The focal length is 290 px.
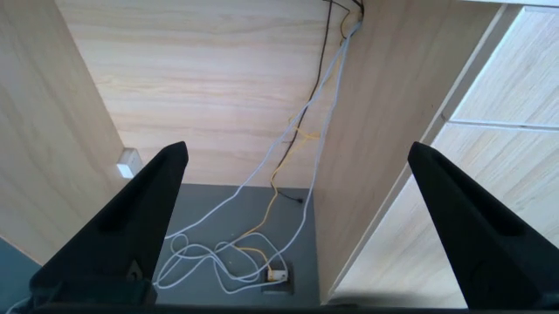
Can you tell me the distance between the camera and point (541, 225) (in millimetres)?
503

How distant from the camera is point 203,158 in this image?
1122 millimetres

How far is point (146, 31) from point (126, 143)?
459mm

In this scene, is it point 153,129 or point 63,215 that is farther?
point 153,129

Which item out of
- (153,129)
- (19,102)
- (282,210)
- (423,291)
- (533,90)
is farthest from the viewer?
(282,210)

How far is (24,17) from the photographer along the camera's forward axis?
64.3 centimetres

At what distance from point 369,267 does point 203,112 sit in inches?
26.50

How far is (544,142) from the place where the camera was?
35.4cm

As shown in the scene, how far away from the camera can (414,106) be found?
0.42 metres

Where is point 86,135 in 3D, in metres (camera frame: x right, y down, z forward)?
(-0.575, -0.086, 0.865)

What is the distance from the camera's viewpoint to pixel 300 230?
1.12 m

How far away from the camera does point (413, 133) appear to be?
16.45 inches

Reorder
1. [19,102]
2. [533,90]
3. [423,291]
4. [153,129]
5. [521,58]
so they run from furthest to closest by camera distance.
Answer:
1. [153,129]
2. [423,291]
3. [19,102]
4. [533,90]
5. [521,58]

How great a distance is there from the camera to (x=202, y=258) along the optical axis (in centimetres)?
104.8

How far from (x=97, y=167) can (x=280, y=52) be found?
0.67 metres

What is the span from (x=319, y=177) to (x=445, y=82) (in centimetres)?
78.4

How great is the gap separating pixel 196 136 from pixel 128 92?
24.9 cm

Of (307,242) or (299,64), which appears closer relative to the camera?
(299,64)

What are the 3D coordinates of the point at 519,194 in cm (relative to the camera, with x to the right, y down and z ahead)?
(34.7, 4.4, 43.6)

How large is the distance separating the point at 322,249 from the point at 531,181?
0.66m

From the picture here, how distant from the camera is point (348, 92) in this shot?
2.516ft

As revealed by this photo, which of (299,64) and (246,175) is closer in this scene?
(299,64)

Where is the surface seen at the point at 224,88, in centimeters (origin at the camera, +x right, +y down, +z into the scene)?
(-17.4, -23.0, 89.0)
